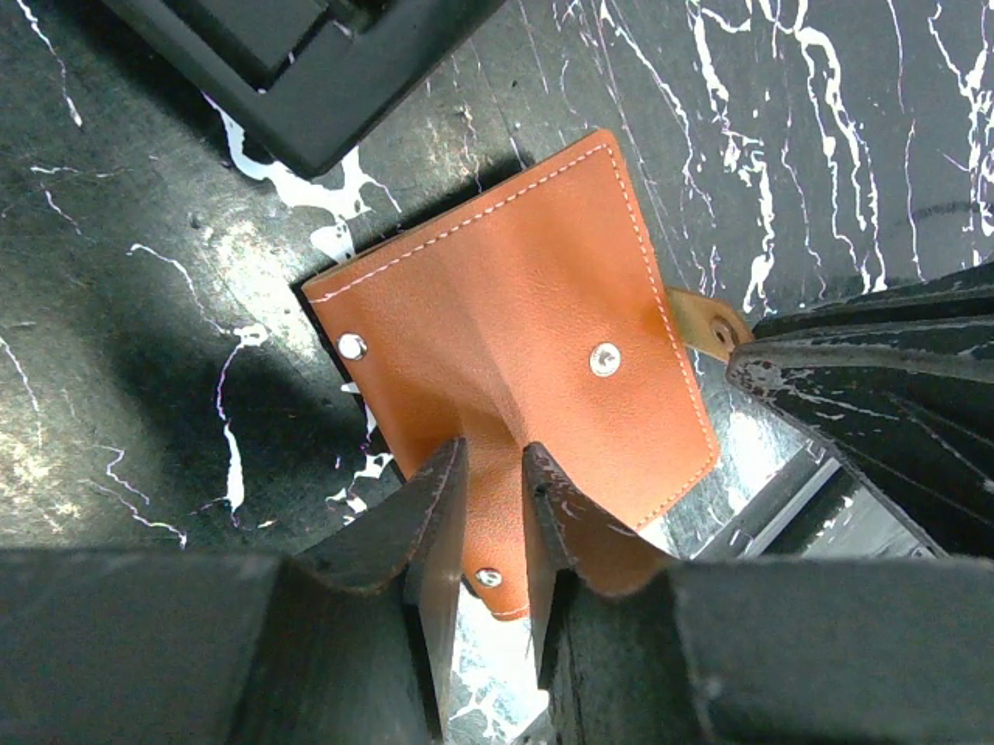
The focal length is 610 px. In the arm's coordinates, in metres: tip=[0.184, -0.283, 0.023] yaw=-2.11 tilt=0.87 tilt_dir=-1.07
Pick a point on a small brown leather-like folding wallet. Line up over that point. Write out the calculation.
Small brown leather-like folding wallet: pixel (508, 325)
Where the gripper would land: (487, 454)
Gap right in the image ≈ 0.003 m
Gap up in the image ≈ 0.032 m
Image right, in the arm's axes = (cos(yaw), sin(yaw)) = (cos(-2.11), sin(-2.11)) = (-0.513, -0.858)
Image up, in the arm's axes = (-sin(yaw), cos(yaw)) = (0.858, -0.513)
Move = gap right · image right + gap up · image up = 0.003 · (-0.513, -0.858) + 0.032 · (0.858, -0.513) = (0.026, -0.019) m
Goal = tip + move = (0.184, -0.283) + (0.026, -0.019) = (0.210, -0.302) m
Length of the move = √(0.026² + (-0.019)²) = 0.032 m
Lined up before moving (within 0.02 m)? 0.032 ≥ 0.02, so no
